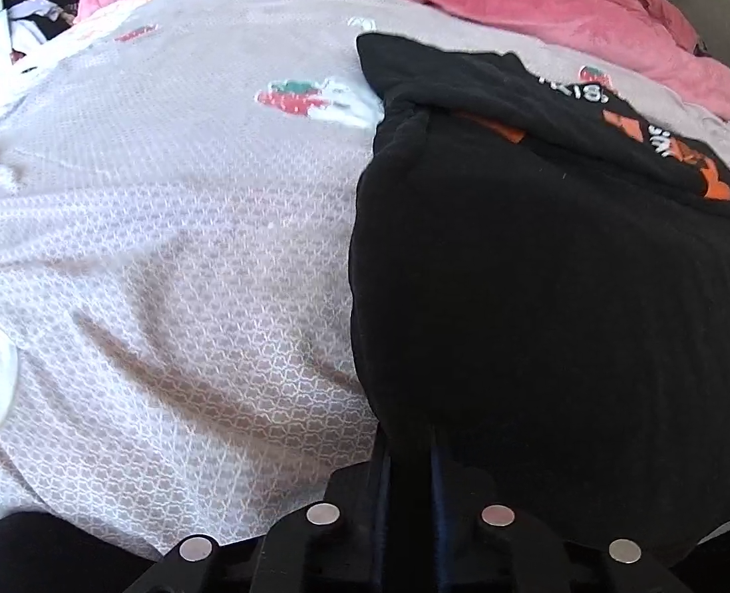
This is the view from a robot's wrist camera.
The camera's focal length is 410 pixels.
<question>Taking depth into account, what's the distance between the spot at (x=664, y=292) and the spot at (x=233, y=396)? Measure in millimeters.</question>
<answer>189 mm</answer>
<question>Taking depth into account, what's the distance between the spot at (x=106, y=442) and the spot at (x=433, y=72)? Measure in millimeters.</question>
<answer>301 mm</answer>
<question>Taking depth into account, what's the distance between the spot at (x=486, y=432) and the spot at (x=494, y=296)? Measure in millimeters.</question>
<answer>49 mm</answer>
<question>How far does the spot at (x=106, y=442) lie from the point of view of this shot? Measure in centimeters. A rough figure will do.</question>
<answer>11 cm</answer>
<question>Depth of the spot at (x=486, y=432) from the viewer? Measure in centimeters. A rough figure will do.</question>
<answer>11 cm</answer>
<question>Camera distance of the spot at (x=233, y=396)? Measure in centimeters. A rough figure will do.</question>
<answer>12 cm</answer>
